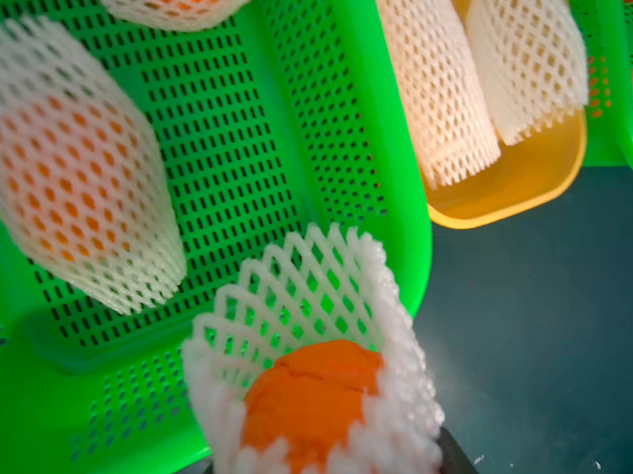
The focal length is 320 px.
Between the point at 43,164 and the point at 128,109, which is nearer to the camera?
the point at 43,164

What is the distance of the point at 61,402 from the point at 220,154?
0.16 meters

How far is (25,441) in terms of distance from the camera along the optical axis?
0.16 meters

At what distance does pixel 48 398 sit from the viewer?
7.27 inches

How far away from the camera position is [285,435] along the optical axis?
0.07 m

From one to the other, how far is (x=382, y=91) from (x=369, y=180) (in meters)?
0.04

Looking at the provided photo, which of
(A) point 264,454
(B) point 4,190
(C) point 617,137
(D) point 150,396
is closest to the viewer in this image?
(A) point 264,454

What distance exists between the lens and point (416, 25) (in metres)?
0.22

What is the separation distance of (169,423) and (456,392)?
24.5 centimetres

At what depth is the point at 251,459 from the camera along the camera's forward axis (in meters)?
0.07

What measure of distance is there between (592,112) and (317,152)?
0.656 feet

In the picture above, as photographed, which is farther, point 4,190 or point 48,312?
point 48,312

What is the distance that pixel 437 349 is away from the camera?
27.9 cm

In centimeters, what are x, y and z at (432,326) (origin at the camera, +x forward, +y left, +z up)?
(27.8, -10.5, -7.6)

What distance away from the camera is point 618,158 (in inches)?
8.52

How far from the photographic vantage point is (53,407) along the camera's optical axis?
0.592ft

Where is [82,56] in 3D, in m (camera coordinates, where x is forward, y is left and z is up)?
(0.169, 0.115, 0.083)
